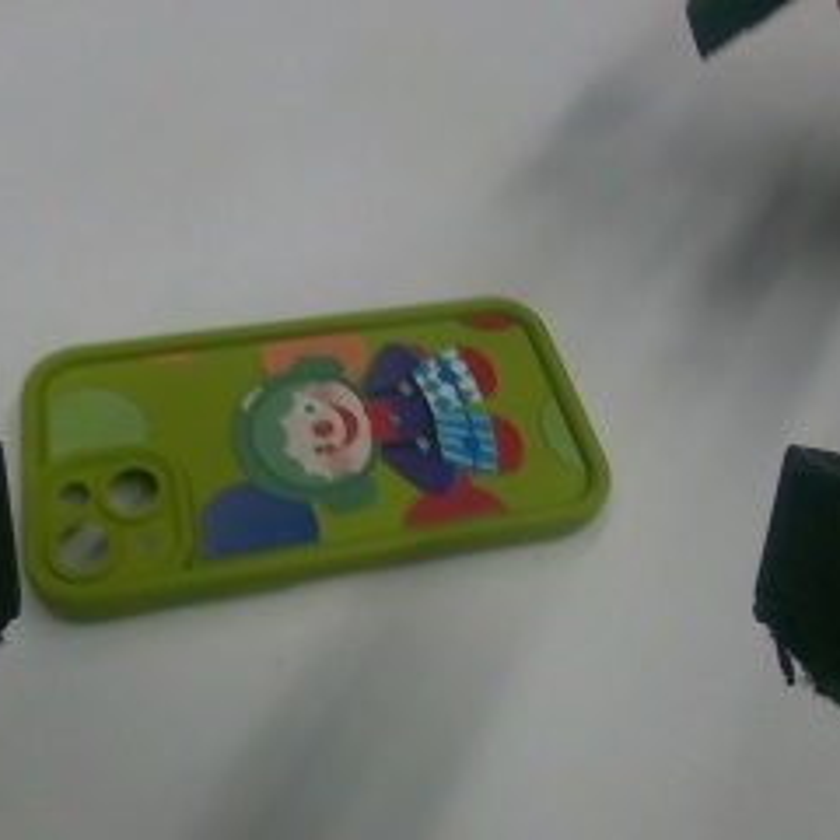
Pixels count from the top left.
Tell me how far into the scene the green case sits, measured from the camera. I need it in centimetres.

19.8 cm.

